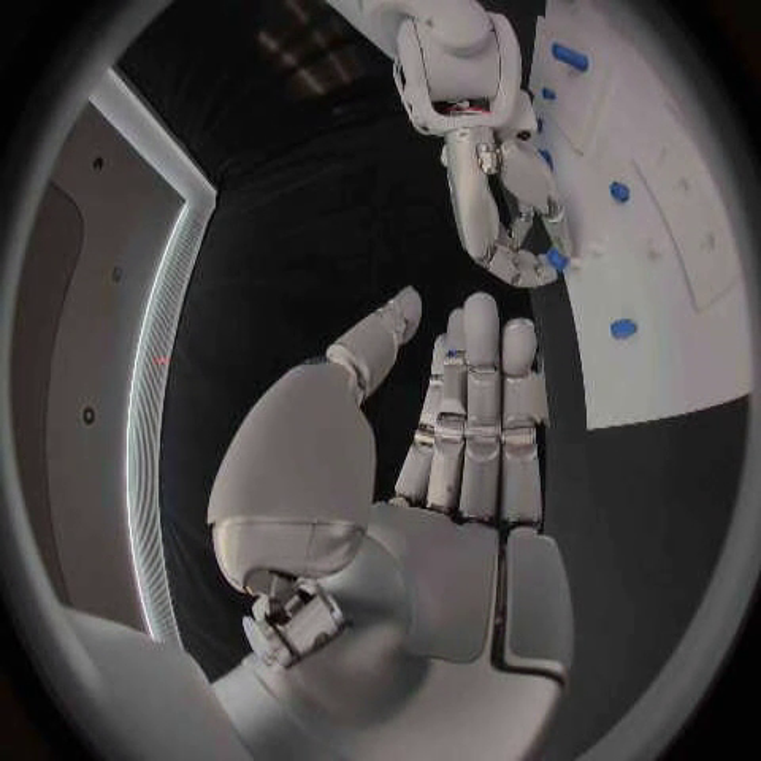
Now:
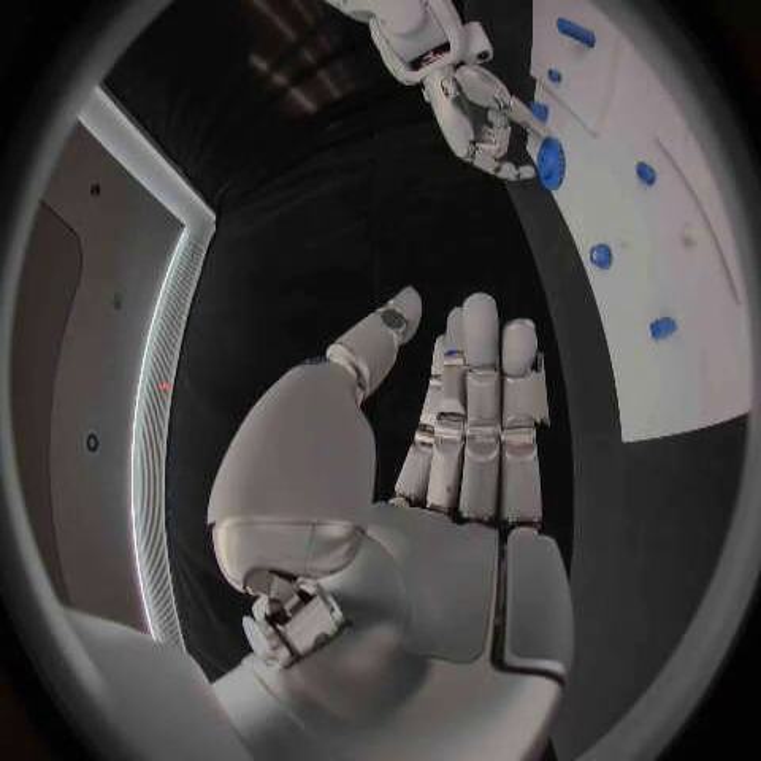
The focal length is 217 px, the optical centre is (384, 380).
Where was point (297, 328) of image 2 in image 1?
[295, 308]
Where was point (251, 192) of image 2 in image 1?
[253, 170]
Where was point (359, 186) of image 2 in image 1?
[361, 173]
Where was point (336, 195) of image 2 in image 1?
[339, 180]
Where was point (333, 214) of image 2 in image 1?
[335, 199]
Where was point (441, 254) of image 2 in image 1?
[438, 247]
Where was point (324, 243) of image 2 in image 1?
[325, 227]
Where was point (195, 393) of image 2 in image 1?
[192, 368]
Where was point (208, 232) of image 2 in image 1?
[209, 207]
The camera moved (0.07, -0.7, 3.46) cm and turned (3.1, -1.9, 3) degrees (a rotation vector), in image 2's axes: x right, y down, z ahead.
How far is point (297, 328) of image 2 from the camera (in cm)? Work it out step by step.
Match in image 1: (295, 308)
Lens distortion: too large to triangulate
Estimated depth ≈ 71.4 cm
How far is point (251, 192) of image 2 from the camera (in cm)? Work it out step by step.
Match in image 1: (253, 170)
Lens distortion: too large to triangulate
Estimated depth ≈ 117.0 cm
